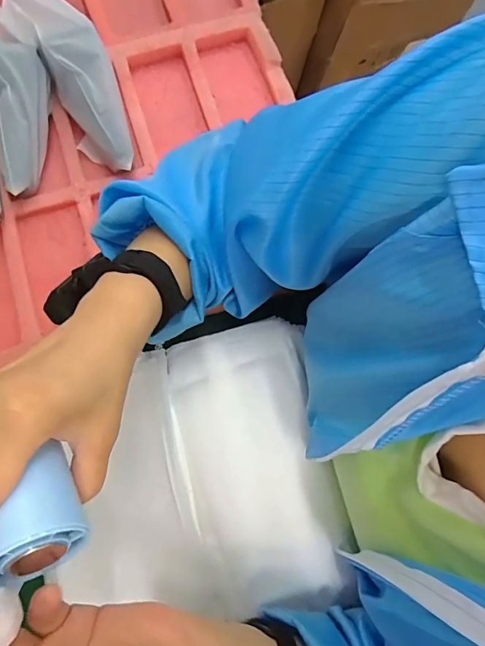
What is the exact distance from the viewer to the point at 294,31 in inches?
39.61

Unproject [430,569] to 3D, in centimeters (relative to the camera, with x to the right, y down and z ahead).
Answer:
(10.3, 13.8, 24.0)

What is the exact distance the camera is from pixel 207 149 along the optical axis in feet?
1.148

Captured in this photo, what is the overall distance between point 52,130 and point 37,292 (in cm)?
18.6

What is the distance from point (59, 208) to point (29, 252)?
0.057 m

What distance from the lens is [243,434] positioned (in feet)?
1.271

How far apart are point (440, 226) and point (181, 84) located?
0.413 metres

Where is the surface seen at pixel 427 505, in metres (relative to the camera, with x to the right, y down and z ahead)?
(0.106, 0.109, 0.256)

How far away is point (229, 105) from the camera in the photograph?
1.626 feet

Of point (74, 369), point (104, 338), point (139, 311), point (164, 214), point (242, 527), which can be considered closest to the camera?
point (74, 369)

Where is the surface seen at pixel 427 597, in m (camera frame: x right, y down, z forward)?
(0.094, 0.143, 0.221)

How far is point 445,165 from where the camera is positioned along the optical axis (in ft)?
0.669

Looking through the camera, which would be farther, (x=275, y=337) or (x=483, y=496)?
(x=275, y=337)

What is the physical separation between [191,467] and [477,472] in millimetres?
226

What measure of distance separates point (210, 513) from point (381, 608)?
14.8 centimetres

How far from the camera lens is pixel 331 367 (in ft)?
1.045

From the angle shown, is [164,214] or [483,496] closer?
[483,496]

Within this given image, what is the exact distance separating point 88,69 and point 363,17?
85.2 centimetres

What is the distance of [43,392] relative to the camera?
0.187m

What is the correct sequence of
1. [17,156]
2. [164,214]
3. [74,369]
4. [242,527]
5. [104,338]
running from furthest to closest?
[17,156]
[242,527]
[164,214]
[104,338]
[74,369]

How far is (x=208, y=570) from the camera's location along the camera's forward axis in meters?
0.335

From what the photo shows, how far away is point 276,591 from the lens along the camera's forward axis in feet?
1.093

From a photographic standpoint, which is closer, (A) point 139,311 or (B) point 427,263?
(B) point 427,263
